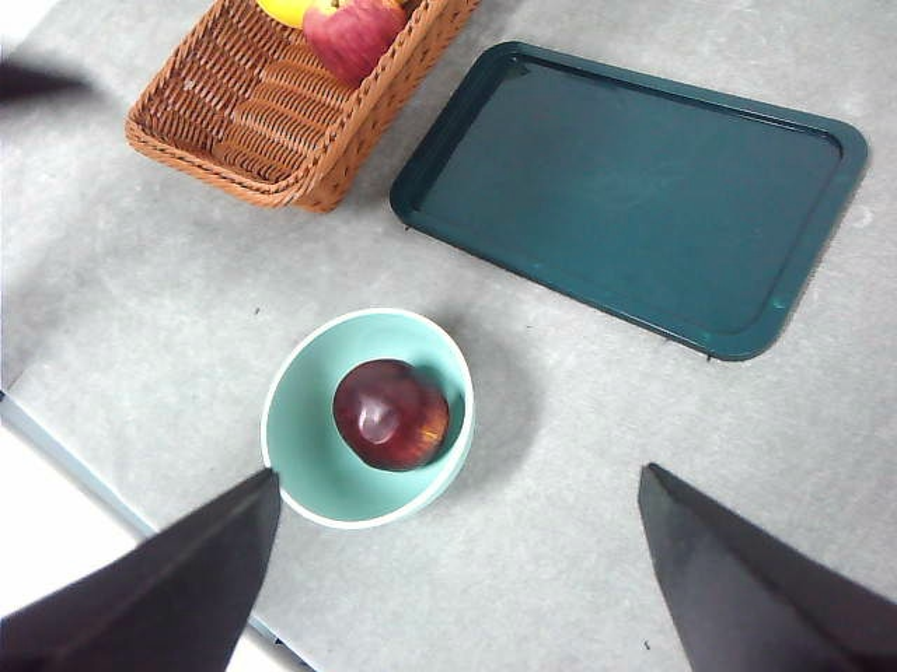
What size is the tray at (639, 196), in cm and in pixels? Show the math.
Real size ~ 27.0 cm
Edge pixels: (450, 100), (819, 258)
Size in pixels = sqrt((819 - 450)**2 + (258 - 100)**2) = 401 px
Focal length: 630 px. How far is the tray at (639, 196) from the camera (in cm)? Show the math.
Distance from the camera = focal length * real size / size in pixels = 630 * 27.0 / 401 = 42.4 cm
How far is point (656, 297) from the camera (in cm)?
36.8
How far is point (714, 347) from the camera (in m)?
0.344
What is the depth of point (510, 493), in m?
0.352
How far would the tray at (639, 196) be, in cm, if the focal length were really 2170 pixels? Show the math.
Distance from the camera = focal length * real size / size in pixels = 2170 * 27.0 / 401 = 146.1 cm
